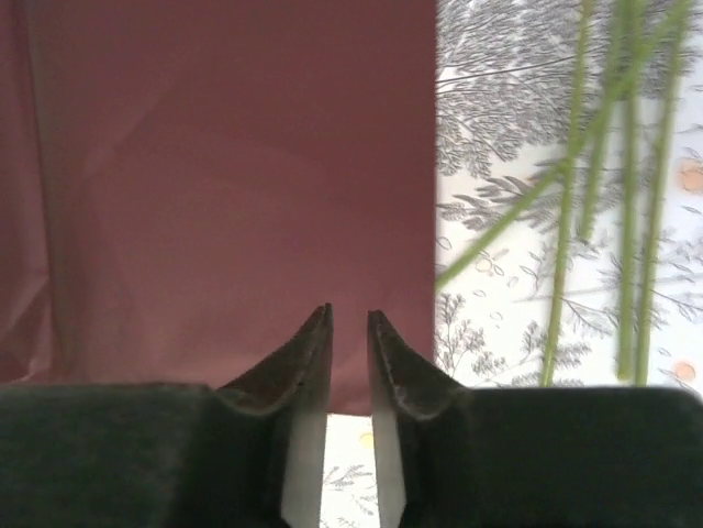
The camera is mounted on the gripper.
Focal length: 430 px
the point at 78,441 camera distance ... 3.2 cm.
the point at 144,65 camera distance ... 25.7 cm.
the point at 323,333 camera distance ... 11.8 cm.
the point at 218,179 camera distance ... 25.8 cm.
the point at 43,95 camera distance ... 27.3 cm.
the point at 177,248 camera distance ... 27.0 cm.
